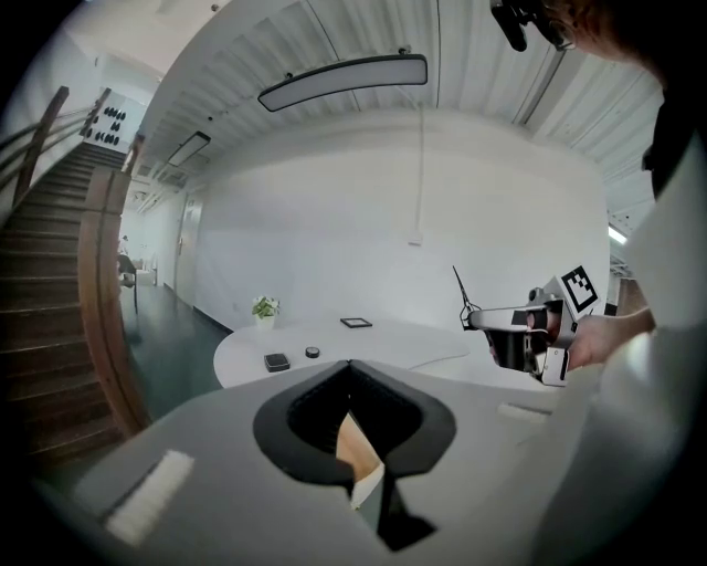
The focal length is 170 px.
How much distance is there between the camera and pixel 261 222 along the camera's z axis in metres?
1.551

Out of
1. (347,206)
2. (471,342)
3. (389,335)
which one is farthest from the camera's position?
(347,206)

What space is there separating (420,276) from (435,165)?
0.875 m

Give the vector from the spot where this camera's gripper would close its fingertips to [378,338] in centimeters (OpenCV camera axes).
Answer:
(12.9, 23.3, 67.3)

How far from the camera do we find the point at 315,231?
4.441 ft

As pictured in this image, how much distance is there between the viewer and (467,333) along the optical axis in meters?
1.004

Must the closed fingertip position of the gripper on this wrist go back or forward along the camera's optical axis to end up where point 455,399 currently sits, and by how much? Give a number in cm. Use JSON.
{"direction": "back", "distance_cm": 5.9}

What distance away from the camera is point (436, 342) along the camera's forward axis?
2.681ft

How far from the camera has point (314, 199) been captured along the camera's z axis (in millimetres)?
1355

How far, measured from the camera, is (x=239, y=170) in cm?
170.1

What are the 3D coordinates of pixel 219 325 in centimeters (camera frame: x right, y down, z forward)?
(-174.6, 60.4, 184.9)

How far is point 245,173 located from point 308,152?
93.4 cm

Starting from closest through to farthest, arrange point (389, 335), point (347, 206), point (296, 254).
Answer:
1. point (389, 335)
2. point (347, 206)
3. point (296, 254)

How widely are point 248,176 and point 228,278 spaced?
1.260 meters

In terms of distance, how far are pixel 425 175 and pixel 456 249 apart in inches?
23.78

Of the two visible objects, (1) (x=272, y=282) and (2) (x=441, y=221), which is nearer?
(2) (x=441, y=221)

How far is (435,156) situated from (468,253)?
2.620ft

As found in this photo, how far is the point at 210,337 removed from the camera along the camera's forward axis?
164.4cm

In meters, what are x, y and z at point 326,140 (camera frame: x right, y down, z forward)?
(-0.228, -1.336, 1.313)

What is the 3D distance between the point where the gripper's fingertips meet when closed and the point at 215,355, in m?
0.528

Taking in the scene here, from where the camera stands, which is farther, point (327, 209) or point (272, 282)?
point (272, 282)

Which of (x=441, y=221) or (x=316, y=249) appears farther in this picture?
(x=316, y=249)

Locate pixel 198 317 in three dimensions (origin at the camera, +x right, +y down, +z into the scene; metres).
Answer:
(-2.317, 0.573, 1.990)

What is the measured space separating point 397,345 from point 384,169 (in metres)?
1.259

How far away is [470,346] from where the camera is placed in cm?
99.5

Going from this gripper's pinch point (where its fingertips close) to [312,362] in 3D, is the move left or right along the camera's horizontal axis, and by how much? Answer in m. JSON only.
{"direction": "left", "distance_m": 0.131}

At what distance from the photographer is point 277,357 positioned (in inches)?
17.83
